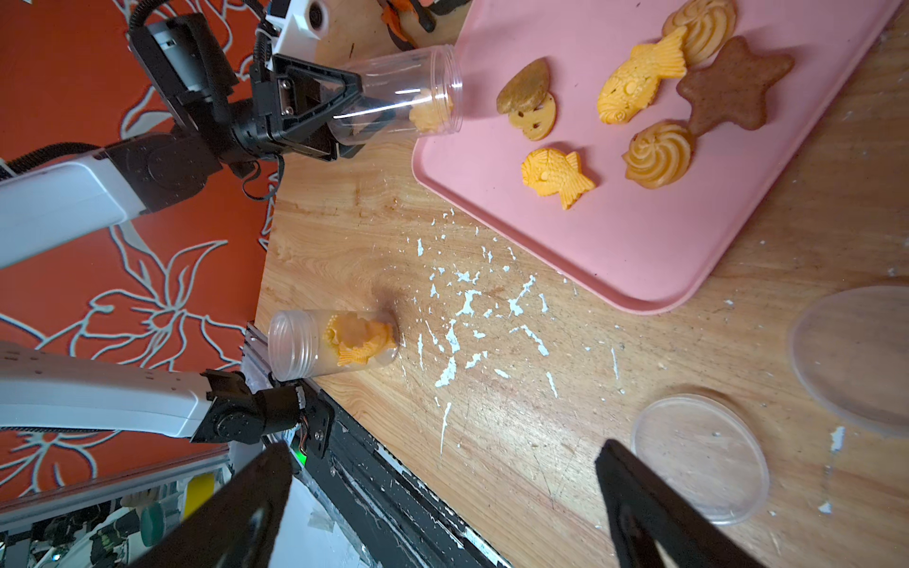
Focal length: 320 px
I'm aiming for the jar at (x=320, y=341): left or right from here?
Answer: Left.
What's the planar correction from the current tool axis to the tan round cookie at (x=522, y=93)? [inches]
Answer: Right 2.6 inches; up 3.8 inches.
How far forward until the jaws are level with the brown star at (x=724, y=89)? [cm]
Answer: About 15.5 centimeters.
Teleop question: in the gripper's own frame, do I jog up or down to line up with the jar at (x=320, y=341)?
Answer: Down.
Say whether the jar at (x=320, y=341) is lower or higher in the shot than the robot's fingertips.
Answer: Higher.
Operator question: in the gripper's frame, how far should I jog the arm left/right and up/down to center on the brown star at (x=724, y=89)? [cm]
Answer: Right 16.5 centimeters; up 9.6 centimeters.
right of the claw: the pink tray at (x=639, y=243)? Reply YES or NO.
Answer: YES.
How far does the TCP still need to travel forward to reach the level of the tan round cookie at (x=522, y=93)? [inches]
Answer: About 9.9 inches.
